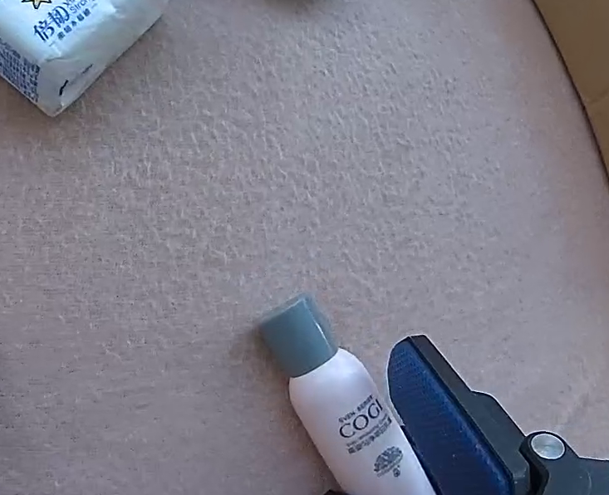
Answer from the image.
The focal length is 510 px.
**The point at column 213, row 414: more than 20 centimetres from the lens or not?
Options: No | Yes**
No

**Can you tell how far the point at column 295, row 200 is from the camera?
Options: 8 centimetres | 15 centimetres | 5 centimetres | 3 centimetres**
15 centimetres

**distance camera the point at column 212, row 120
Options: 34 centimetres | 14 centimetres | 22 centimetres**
14 centimetres

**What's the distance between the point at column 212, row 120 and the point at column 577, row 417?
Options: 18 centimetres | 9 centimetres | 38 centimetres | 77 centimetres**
18 centimetres

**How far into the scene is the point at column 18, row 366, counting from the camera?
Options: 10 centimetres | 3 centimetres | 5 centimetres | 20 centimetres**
10 centimetres

